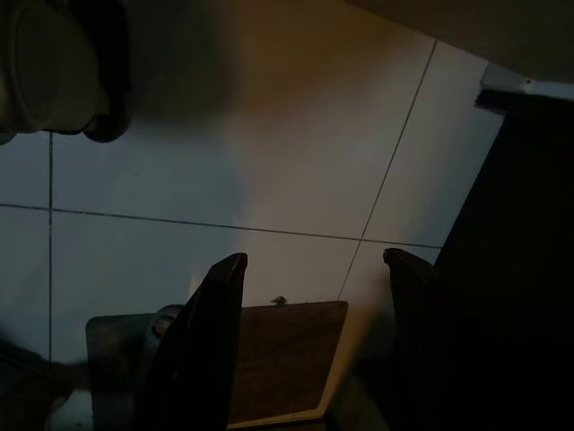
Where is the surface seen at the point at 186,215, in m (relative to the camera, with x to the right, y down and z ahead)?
(-0.174, 0.010, 0.638)

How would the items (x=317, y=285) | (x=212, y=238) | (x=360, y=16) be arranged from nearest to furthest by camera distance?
(x=360, y=16) < (x=212, y=238) < (x=317, y=285)

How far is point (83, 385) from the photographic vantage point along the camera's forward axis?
0.732 metres

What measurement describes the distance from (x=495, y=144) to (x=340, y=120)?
14.55 inches

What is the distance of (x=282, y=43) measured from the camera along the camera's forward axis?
555mm

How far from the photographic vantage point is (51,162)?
0.540 metres

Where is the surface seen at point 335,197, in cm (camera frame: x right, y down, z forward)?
(10.0, -2.4, 71.3)

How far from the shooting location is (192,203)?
2.071 feet

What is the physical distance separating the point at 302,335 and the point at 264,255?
0.254 m

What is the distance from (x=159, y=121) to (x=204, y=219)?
0.187 meters

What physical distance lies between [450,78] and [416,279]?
0.694 m

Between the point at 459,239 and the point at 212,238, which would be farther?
the point at 459,239

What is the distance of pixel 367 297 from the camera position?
857 millimetres

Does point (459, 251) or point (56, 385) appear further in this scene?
point (459, 251)

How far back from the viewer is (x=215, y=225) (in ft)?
2.179

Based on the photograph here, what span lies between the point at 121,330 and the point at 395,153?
63.7cm

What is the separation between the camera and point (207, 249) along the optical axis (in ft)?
2.232

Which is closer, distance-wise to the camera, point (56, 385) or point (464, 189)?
point (56, 385)

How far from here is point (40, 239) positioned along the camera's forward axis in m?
0.584

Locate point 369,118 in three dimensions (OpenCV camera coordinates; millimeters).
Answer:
(155, -165, 659)

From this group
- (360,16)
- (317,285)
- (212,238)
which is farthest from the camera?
(317,285)

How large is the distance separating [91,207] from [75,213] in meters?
0.025

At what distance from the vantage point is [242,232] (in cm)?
68.6
